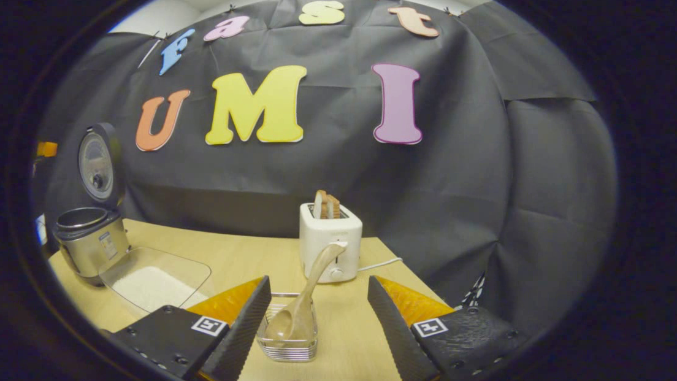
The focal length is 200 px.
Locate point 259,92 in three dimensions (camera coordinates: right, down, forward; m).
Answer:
(-0.248, -0.372, 0.555)

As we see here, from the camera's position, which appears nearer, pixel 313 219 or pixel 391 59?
pixel 313 219

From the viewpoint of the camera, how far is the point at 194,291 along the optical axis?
26.5 centimetres

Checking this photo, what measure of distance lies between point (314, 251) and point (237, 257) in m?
0.247

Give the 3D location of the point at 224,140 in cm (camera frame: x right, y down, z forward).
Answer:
(-36.5, -19.5, 56.7)

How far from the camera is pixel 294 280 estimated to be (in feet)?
1.297

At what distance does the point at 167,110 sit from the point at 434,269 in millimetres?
1249

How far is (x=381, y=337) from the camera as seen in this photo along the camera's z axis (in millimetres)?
225

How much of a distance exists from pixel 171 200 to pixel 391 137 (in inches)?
32.03

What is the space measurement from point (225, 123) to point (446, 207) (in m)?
0.789

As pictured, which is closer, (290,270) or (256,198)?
(290,270)

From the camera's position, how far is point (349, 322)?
265 mm

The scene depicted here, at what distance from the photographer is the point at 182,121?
0.552m

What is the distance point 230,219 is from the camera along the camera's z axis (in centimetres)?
60.4

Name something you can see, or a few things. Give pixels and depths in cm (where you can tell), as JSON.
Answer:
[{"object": "clear rice container", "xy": [153, 283]}, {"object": "cooker", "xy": [90, 246]}, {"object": "clear chopstick holder", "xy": [288, 338]}, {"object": "white toaster", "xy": [327, 238], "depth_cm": 37.4}, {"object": "wooden spoon", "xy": [303, 304], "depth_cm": 19.2}]

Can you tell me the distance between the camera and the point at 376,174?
23.84 inches

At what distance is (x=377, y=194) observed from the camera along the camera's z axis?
62.7 cm

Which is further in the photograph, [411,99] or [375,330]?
[411,99]
